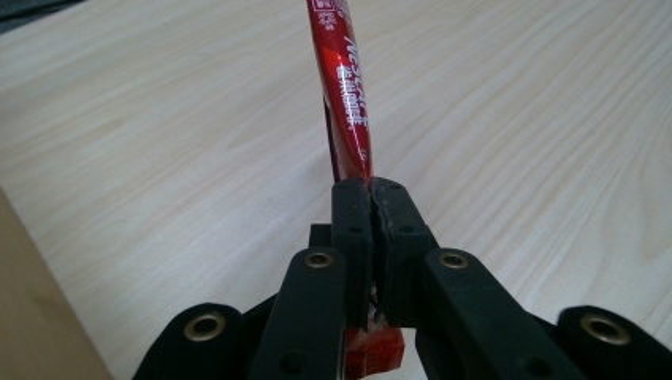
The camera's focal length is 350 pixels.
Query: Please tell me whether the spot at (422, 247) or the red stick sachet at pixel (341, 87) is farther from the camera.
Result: red stick sachet at pixel (341, 87)
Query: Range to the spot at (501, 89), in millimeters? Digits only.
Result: 218
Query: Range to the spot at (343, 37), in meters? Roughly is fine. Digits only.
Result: 0.13
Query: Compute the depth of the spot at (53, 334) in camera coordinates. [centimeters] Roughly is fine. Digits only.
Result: 15
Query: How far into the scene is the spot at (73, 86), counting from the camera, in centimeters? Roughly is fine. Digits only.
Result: 21
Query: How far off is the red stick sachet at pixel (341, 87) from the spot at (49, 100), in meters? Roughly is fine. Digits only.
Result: 0.19
